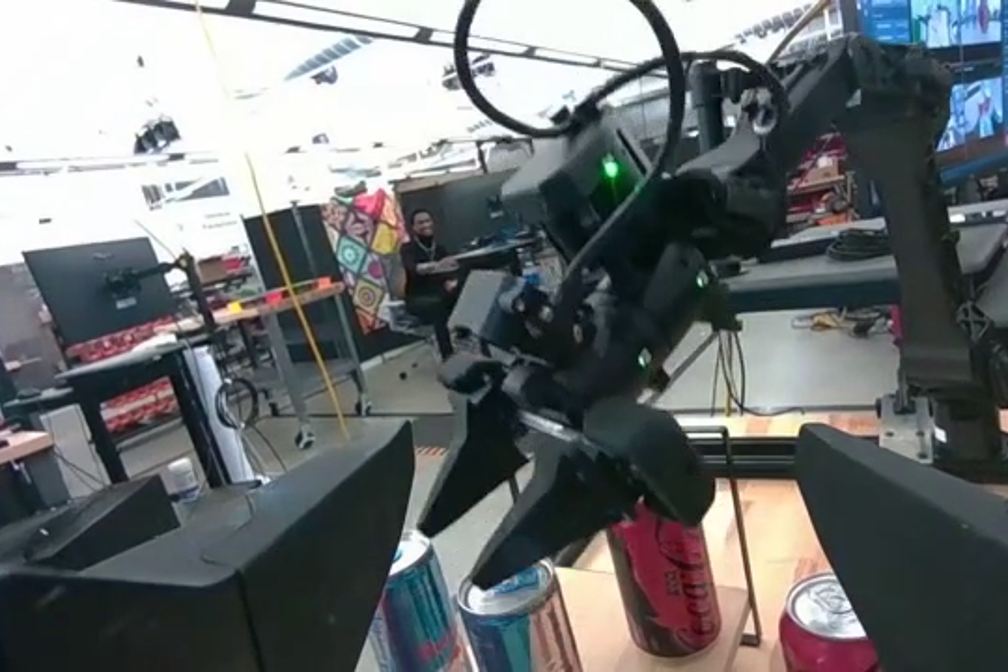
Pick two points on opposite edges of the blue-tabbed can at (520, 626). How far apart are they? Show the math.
True size: about 5.0 cm
Endpoints: (469, 640), (567, 614)
Apparent size = sqrt((567 - 469)^2 + (640 - 614)^2) = 101 px
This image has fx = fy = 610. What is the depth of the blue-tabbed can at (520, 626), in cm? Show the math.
Distance from the camera = focal length * true size / apparent size = 610 * 5.0 / 101 = 30.2 cm
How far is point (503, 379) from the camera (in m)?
0.33
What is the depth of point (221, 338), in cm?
315.2
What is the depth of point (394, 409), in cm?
424.8
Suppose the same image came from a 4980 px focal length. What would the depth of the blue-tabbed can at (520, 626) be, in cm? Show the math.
Distance from the camera = focal length * true size / apparent size = 4980 * 5.0 / 101 = 246.5 cm
